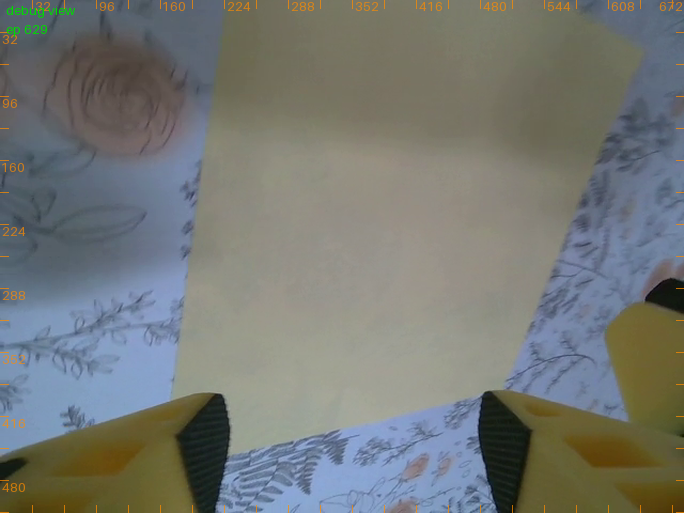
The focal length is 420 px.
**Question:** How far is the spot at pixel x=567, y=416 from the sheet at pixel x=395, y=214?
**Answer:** 3.7 inches

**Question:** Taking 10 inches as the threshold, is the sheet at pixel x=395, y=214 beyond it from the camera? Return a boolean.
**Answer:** False

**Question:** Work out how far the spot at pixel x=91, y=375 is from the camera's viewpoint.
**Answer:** 4.6 inches

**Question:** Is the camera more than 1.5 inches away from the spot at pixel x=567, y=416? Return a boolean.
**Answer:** True

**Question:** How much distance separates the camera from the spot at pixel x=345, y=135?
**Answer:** 5.2 inches

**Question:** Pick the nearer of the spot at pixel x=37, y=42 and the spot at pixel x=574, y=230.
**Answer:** The spot at pixel x=37, y=42

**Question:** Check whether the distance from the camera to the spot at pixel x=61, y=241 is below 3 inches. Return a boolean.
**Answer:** False

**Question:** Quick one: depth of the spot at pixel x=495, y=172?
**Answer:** 6.9 inches

